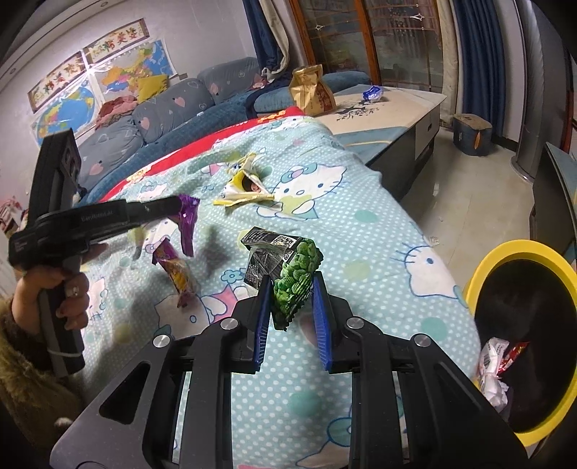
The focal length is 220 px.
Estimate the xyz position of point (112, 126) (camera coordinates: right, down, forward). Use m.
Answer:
(-1.962, -1.155, 1.689)

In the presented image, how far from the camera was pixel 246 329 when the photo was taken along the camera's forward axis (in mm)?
78

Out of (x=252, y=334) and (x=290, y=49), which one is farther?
(x=290, y=49)

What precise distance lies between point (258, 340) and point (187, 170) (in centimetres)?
38.6

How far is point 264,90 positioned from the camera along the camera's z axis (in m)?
1.904

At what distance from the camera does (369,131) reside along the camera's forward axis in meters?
0.703

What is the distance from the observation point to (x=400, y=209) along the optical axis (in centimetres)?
21.9

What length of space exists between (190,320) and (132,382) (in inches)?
5.61

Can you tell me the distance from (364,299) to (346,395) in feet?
0.230

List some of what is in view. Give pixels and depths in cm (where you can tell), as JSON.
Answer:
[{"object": "sofa", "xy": [174, 108], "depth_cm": 203.4}, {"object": "purple wrapper", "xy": [188, 219], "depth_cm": 20.5}, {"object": "yellow-rimmed bin", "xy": [483, 267]}, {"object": "low table", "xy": [404, 104], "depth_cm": 88.0}, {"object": "blue wrapper", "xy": [374, 94], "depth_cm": 93.3}, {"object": "green pea snack packet", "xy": [297, 274], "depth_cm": 10.9}]

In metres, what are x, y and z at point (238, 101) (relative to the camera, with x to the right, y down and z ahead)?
(-0.521, -1.336, 1.996)

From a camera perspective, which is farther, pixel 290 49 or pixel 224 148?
pixel 290 49

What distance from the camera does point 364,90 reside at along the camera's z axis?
1229 mm

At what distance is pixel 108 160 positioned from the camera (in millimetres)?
1689

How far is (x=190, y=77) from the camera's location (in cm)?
226.1

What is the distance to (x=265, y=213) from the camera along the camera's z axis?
23.5 centimetres

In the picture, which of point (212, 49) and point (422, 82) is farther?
point (212, 49)

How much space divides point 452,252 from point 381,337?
0.925 meters
